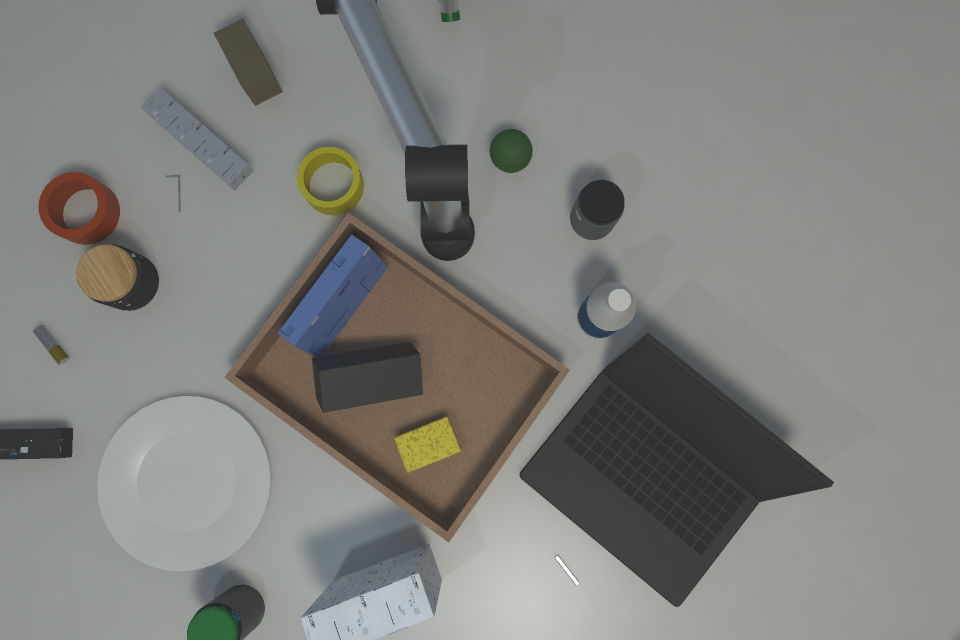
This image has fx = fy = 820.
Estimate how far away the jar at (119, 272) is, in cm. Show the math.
Physical span: about 8.5 cm
Endpoints: (108, 305), (127, 249)
Apparent span = sqrt((127 - 108)^2 + (305 - 249)^2) = 59 px
Depth = focal length * physical span / apparent span = 820 * 8.5 / 59 = 118.1 cm
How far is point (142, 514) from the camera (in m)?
1.221
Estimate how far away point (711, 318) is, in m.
1.265
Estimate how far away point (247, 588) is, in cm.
119.3
